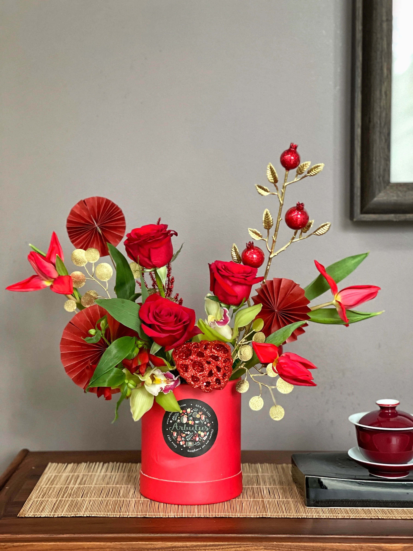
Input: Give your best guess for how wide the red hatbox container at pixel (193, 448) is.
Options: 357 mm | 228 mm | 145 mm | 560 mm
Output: 145 mm
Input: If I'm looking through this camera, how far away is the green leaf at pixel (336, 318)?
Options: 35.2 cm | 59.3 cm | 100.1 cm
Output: 100.1 cm
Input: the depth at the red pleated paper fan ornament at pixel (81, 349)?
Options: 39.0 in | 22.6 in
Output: 39.0 in
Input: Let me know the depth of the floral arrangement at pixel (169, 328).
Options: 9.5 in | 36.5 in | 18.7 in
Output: 36.5 in
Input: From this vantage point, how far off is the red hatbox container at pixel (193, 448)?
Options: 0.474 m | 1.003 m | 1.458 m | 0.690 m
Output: 1.003 m
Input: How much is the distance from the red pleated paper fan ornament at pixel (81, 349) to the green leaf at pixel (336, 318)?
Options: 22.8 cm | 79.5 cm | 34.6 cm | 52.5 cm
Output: 34.6 cm
